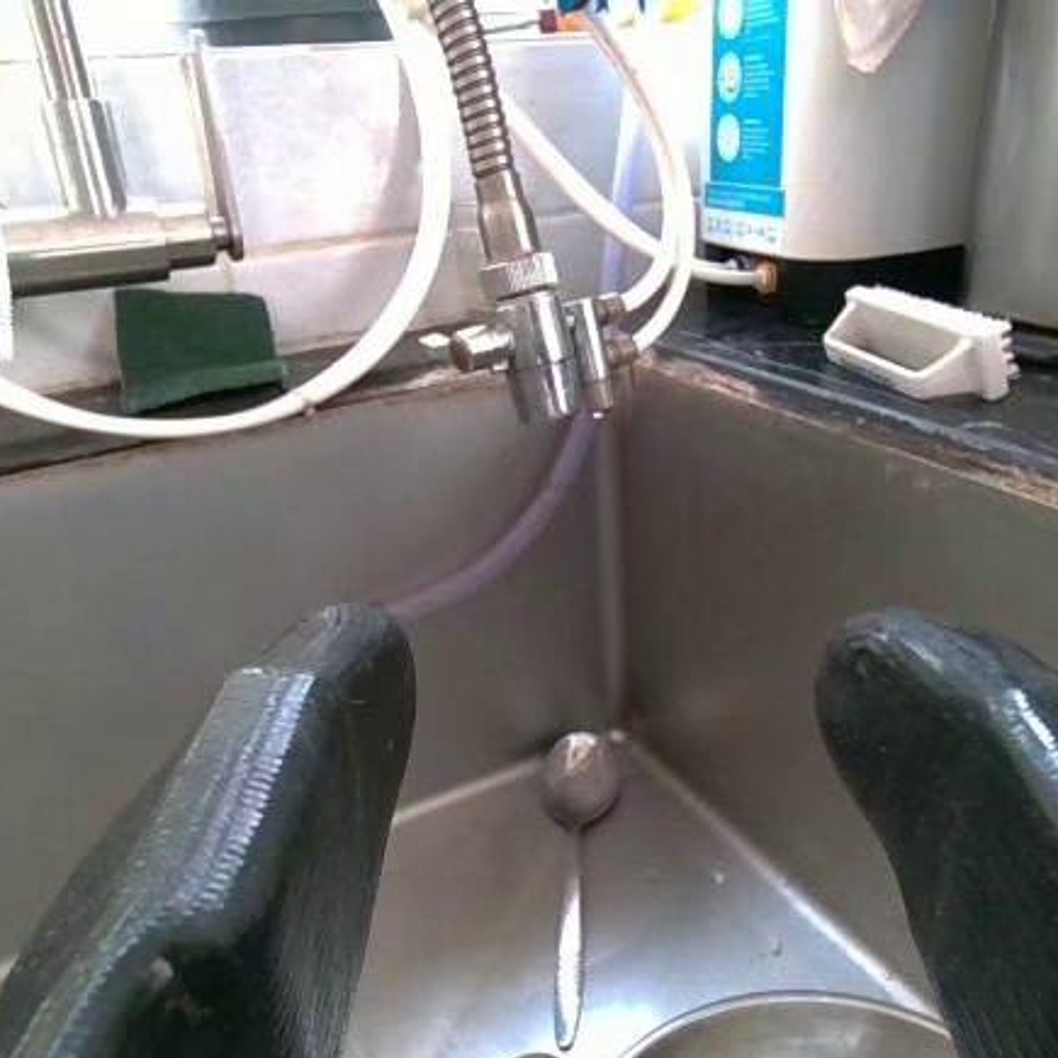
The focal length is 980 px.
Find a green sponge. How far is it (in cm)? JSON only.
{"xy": [190, 346], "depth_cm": 40.1}
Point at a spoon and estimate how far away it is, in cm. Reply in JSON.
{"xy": [580, 777], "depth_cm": 48.7}
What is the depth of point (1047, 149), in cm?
34.6
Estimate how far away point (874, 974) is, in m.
0.39
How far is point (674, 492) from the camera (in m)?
0.43
